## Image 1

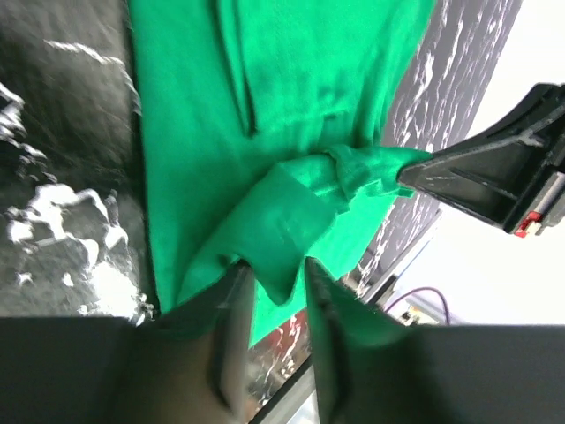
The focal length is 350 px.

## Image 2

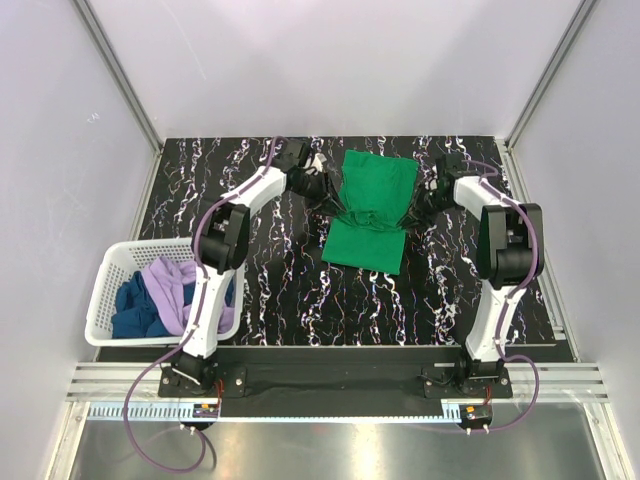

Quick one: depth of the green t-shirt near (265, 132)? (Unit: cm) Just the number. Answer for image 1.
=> 17.4
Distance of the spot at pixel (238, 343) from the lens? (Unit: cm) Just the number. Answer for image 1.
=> 9.1
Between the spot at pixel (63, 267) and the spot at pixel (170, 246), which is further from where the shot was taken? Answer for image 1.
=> spot at pixel (170, 246)
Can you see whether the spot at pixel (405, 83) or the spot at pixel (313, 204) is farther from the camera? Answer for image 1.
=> spot at pixel (405, 83)
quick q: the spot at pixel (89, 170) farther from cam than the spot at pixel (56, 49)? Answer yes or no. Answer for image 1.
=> Yes.
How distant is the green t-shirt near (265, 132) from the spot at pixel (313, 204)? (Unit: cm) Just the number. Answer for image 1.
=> 4.8
